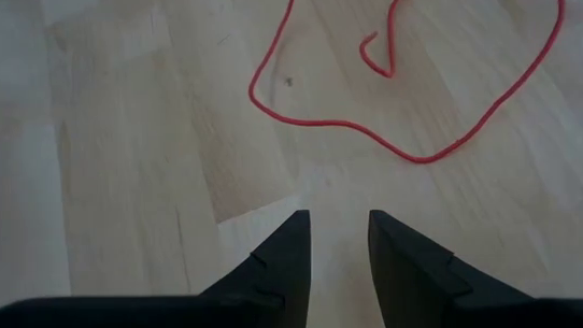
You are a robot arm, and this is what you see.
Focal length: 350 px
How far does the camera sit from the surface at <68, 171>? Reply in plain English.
The surface at <68, 171> appears at a camera distance of 21 centimeters.
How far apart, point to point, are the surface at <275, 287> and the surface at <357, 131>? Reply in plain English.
The distance separating the surface at <275, 287> and the surface at <357, 131> is roughly 12 centimeters.
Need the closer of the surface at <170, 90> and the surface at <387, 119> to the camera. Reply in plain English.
The surface at <170, 90> and the surface at <387, 119> differ in depth, and the closer of them is the surface at <387, 119>.
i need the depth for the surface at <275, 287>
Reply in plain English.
The distance from the camera to the surface at <275, 287> is 6 centimeters.
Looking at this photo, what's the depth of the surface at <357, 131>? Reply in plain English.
In this image, the depth of the surface at <357, 131> is roughly 17 centimeters.
